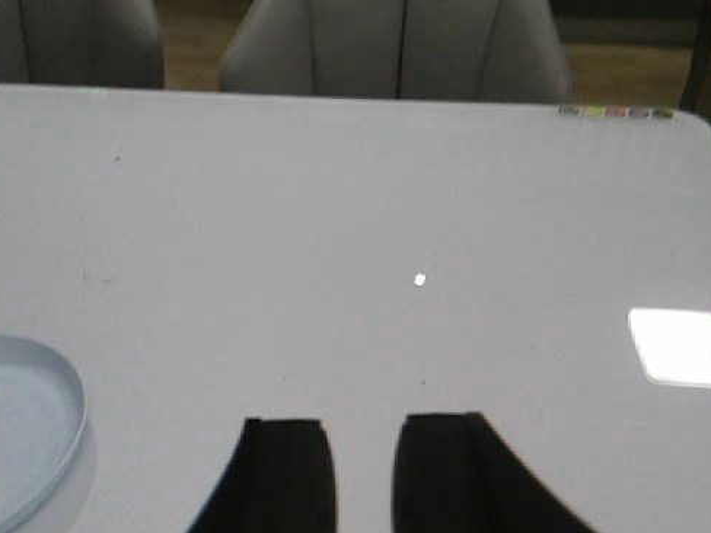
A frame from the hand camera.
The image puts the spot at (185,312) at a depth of 0.565 meters.
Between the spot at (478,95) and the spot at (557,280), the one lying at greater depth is the spot at (478,95).
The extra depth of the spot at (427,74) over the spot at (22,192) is 0.335 meters.
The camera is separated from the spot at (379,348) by 0.533 meters.
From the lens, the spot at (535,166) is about 0.773 meters away.
